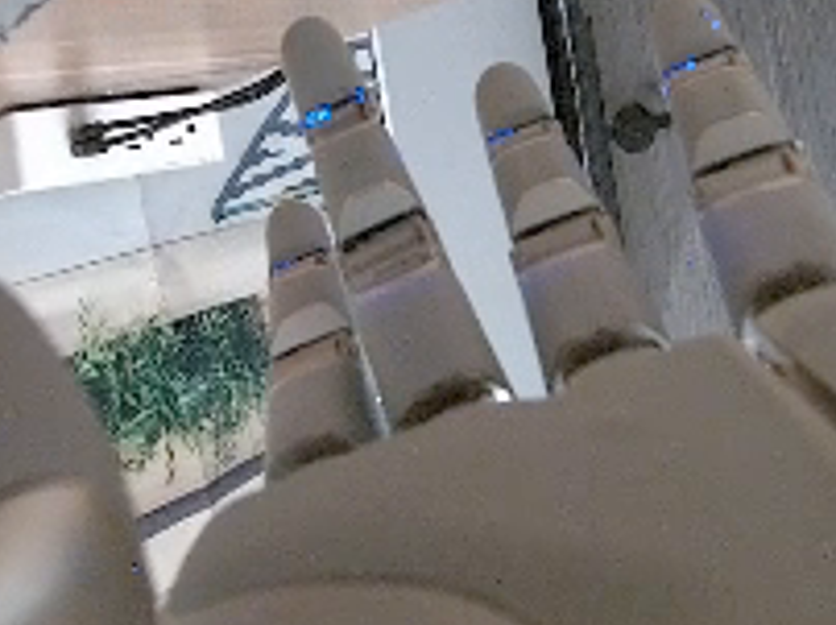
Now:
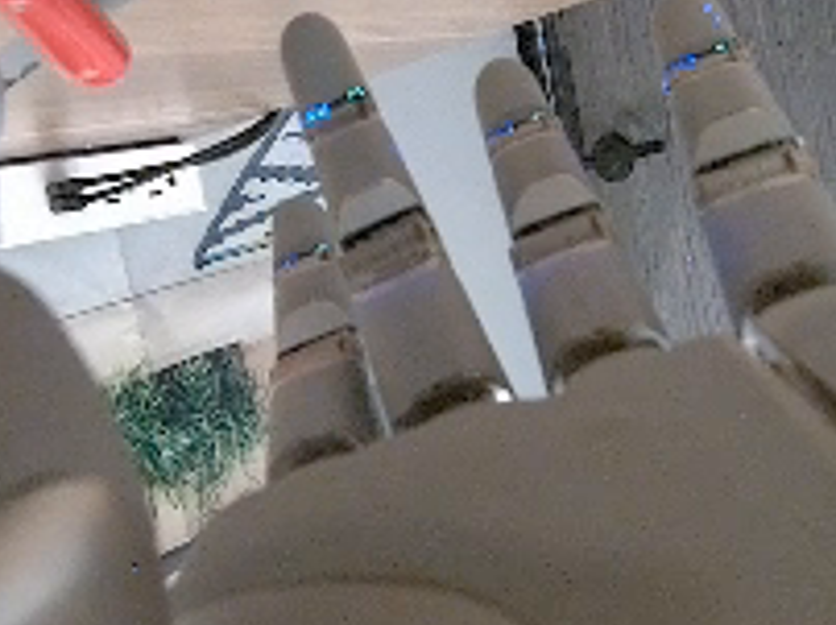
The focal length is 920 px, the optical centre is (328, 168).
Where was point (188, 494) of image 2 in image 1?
[204, 440]
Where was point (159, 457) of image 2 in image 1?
[176, 403]
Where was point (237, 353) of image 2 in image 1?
[255, 306]
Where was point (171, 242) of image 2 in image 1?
[191, 192]
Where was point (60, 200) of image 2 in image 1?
[81, 145]
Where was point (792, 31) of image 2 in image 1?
out of view
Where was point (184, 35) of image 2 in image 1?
out of view
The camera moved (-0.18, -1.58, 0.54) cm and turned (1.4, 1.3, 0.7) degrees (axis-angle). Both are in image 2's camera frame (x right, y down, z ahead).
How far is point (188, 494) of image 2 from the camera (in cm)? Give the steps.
Same point in image 1: (204, 440)
Lens distortion: small, but non-square pixels can throw off triangulation
Depth by eye ≈ 70.5 cm
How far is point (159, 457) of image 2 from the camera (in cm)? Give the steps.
Same point in image 1: (176, 403)
Lens distortion: small, but non-square pixels can throw off triangulation
Depth by eye ≈ 69.1 cm
